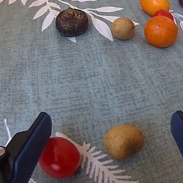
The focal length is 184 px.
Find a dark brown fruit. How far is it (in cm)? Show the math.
Location: (71, 23)
Opposite edges: (55, 22), (88, 22)
Size in pixels = 88 - 55 = 33 px
Real size ~ 4.0 cm
Distance = focal length * real size / size in pixels = 184 * 4.0 / 33 = 22.3 cm
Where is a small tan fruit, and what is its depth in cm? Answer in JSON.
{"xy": [123, 142], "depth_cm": 11.3}
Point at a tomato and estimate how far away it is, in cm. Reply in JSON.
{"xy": [60, 157], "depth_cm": 9.7}
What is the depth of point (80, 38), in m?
0.213
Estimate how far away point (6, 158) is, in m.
0.063
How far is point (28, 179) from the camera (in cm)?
6.9
